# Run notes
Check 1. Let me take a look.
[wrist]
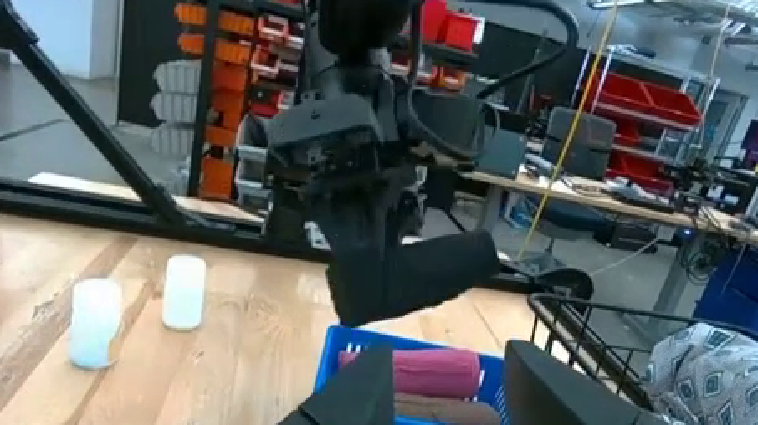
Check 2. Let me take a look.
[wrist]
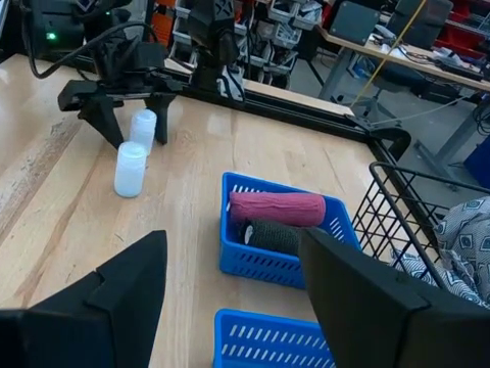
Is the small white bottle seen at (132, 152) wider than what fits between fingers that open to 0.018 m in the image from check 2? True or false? true
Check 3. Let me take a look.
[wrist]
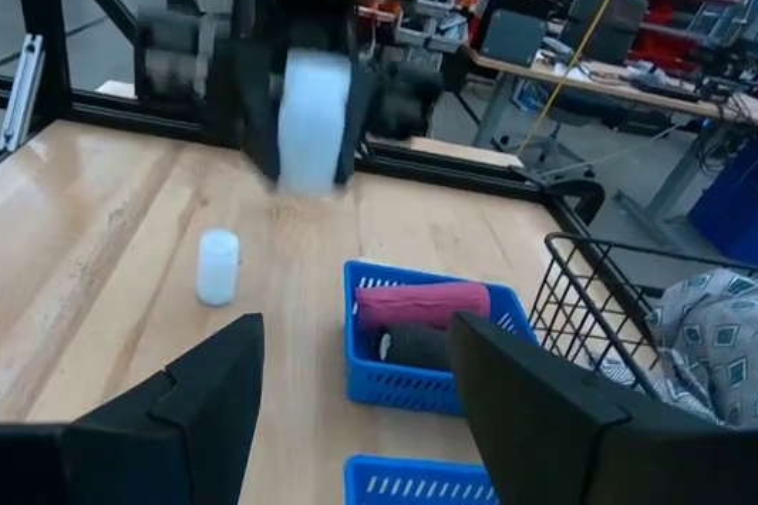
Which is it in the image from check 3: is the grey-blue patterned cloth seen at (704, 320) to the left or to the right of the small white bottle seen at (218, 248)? right
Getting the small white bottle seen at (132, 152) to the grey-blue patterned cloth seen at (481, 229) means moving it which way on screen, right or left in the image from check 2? right
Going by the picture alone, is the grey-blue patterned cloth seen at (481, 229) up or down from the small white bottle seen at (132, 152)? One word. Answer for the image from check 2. down
